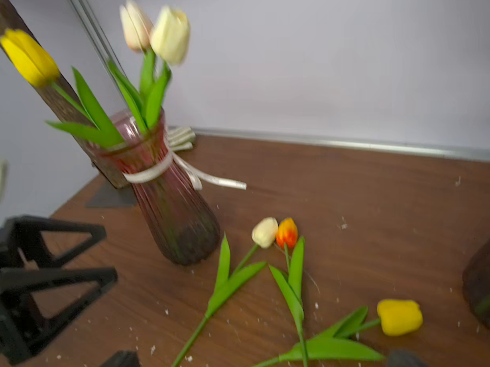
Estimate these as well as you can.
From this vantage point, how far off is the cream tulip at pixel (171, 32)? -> 24.9 centimetres
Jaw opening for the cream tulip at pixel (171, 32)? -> 3.7 centimetres
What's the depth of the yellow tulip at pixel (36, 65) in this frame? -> 28.7 centimetres
